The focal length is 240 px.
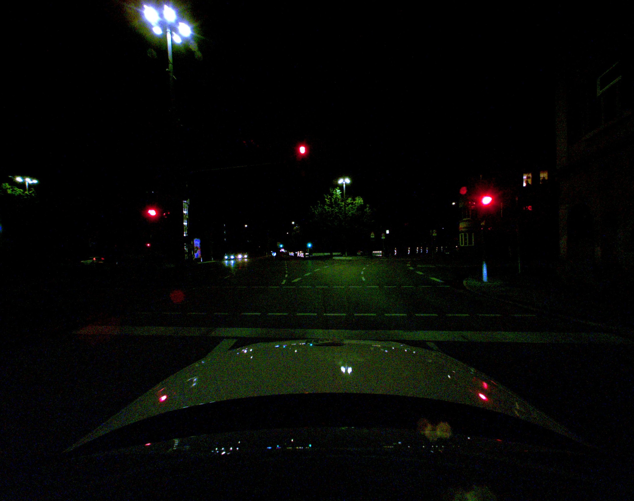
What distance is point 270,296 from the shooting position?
26.4 ft

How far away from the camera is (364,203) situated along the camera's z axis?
152 feet

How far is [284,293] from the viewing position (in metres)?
8.55

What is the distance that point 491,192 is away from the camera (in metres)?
27.0

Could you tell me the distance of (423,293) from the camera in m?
7.96

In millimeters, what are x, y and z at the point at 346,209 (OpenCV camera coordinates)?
(4581, -7006, 42739)

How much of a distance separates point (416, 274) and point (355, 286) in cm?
530

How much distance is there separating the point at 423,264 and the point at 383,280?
10.4 metres

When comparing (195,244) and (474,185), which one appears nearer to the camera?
(474,185)

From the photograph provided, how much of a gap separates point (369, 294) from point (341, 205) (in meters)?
34.3

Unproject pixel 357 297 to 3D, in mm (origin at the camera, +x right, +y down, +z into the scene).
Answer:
(1144, 1519, 7513)

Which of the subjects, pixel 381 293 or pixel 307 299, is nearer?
pixel 307 299

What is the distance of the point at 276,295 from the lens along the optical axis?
8.21 metres

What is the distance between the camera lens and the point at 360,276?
13.3 metres

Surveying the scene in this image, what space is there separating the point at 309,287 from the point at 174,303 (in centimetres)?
472

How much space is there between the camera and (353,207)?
141 feet

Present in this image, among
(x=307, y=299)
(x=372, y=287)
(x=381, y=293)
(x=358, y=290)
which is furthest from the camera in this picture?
(x=372, y=287)

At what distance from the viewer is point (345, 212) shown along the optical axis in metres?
38.1

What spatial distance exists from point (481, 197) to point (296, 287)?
2728cm

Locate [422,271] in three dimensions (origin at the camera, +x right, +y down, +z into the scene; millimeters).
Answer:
(6177, 1374, 14539)

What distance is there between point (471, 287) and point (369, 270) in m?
7.55

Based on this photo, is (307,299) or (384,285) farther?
(384,285)

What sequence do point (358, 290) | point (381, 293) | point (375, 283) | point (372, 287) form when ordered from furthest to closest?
point (375, 283) > point (372, 287) > point (358, 290) > point (381, 293)
